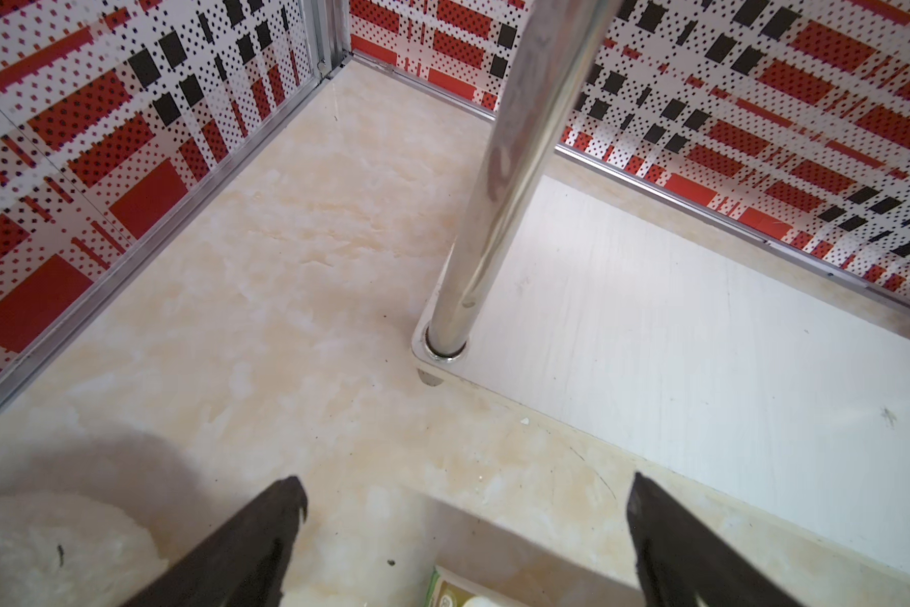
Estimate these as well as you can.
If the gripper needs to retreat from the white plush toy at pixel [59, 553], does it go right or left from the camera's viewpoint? right
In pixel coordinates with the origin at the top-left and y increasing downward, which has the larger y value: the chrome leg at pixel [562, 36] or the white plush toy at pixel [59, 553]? the white plush toy
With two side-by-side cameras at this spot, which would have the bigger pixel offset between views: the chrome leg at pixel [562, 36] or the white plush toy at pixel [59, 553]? the chrome leg
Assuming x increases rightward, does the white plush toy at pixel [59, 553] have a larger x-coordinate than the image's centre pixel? no
